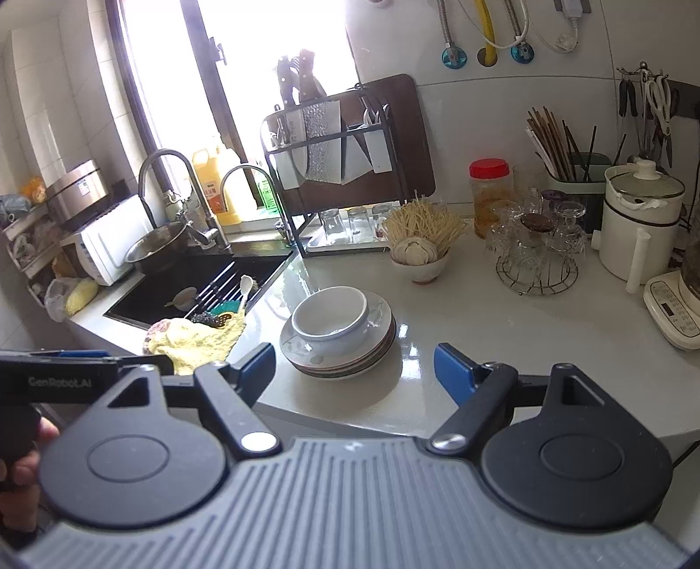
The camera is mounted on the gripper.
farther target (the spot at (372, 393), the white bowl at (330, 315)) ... The white bowl at (330, 315).
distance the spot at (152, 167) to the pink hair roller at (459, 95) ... No pink hair roller in this image.
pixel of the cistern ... Can't see any cistern.
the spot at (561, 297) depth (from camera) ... 48.8 centimeters.
